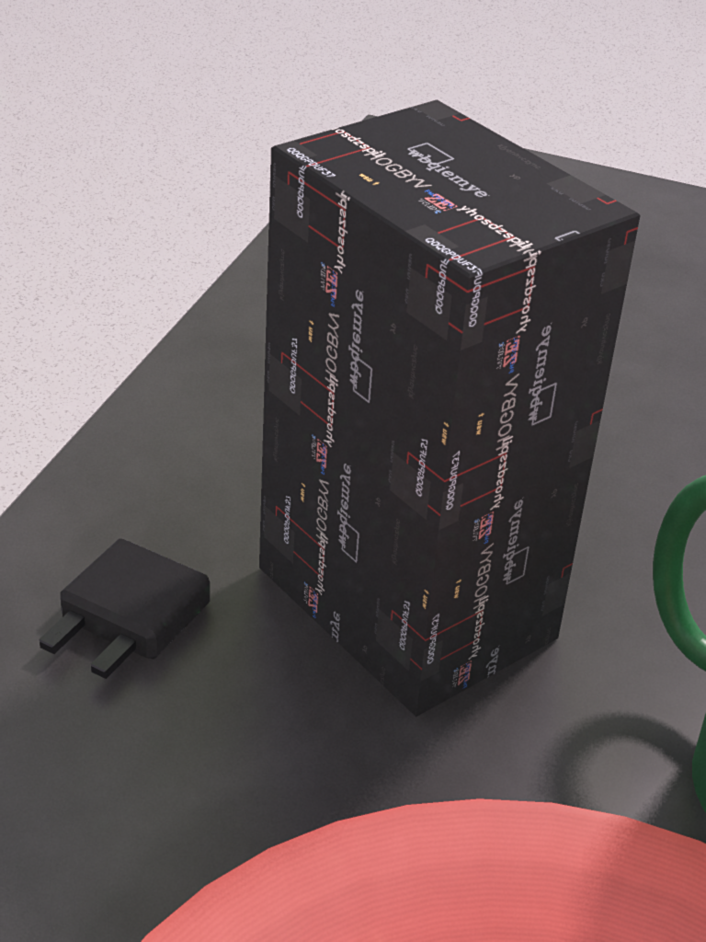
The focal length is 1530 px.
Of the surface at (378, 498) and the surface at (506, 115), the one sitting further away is the surface at (506, 115).
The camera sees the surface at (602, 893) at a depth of 454mm.
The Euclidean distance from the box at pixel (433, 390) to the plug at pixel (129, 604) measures 153mm.
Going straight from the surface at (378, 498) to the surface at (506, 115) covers 2467mm.
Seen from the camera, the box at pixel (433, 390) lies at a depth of 449mm.
